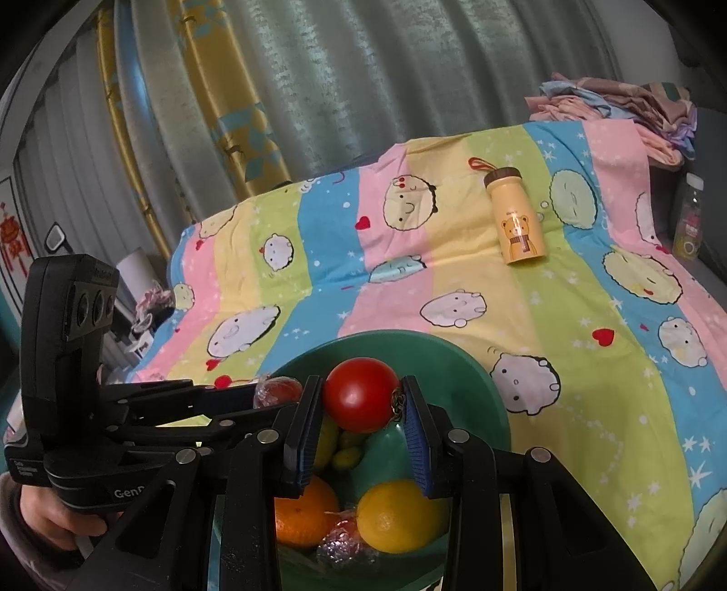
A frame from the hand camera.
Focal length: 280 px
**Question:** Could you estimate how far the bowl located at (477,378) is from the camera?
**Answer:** roughly 158 mm

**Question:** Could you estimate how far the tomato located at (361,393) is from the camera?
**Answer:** roughly 102 mm

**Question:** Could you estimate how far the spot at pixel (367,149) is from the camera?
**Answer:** roughly 804 mm

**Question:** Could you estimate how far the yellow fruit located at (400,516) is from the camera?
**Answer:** roughly 127 mm

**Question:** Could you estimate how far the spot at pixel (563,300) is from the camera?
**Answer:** roughly 275 mm

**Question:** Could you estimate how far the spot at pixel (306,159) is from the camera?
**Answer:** roughly 818 mm

